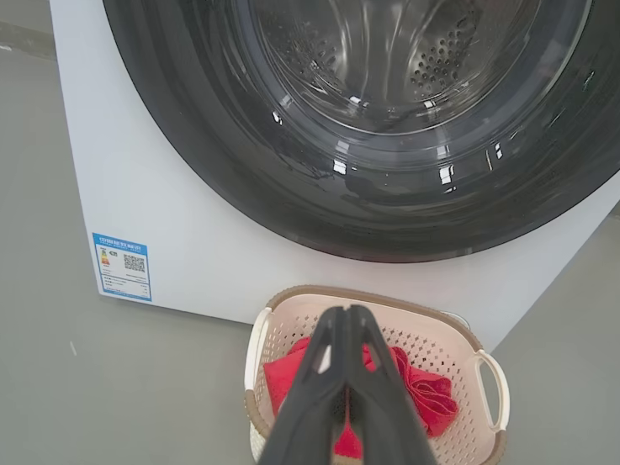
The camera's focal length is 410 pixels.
Operator: Please report the distance between the lens and the spot at (305, 177). No need to be exact. Don't use digits.
Robot: Forty-one centimetres.
Operator: Is the spot at (220, 425) or is the spot at (168, 311) the farther one from the camera?
Robot: The spot at (168, 311).
Operator: Say whether the spot at (364, 268) is located less than 90 centimetres from the camera that shot this.
Robot: Yes.
